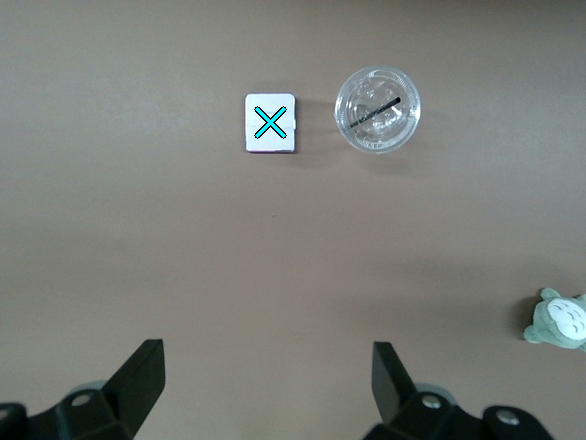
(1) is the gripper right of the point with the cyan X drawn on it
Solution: Yes.
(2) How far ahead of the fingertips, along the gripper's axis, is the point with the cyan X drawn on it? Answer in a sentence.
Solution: Projected onto the approach axis, the distance from the fingertips to the point with the cyan X drawn on it comes to 0.397 m.
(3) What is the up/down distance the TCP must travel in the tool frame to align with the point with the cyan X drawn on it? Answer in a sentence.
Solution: Aligning the fingers with the point with the cyan X drawn on it, as seen in the wrist camera, takes a vertical move of 0.165 m up.
